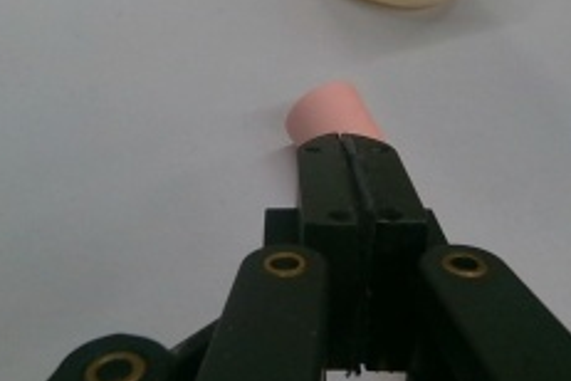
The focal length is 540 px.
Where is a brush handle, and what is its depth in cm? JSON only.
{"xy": [327, 117], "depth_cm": 19.9}
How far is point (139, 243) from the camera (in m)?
0.176
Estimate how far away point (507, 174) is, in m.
0.235
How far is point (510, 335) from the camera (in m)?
0.061
